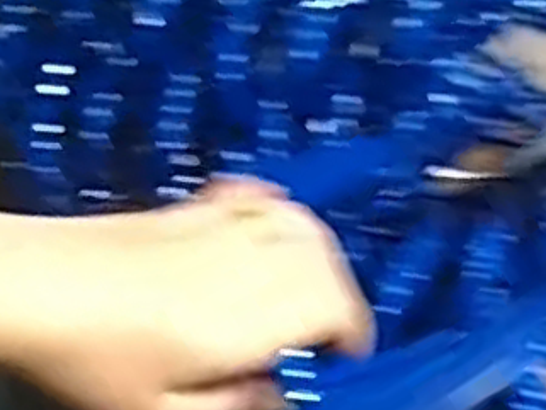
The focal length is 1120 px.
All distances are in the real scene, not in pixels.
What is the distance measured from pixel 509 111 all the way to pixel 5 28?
25.8 centimetres

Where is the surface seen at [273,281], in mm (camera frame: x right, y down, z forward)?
(0, 25, 367)

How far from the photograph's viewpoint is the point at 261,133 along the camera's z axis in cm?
54.6

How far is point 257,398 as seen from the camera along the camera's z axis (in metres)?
0.379

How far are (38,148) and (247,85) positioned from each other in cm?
10.9

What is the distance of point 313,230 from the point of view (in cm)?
39.3

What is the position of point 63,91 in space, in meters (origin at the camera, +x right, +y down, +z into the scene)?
(-0.106, -0.057, 0.584)

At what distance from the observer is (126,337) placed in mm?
336

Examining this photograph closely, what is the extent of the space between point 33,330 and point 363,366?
5.10 inches

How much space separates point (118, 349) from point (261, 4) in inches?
10.37

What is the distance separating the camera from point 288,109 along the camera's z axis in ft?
1.793

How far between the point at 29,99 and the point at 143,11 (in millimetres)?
77

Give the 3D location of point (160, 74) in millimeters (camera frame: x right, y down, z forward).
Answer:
(-54, -63, 560)

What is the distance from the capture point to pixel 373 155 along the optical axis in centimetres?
48.9

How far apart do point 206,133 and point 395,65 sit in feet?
0.317

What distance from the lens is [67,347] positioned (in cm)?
32.9

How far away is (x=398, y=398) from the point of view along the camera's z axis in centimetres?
40.4

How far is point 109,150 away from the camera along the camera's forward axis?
558 mm
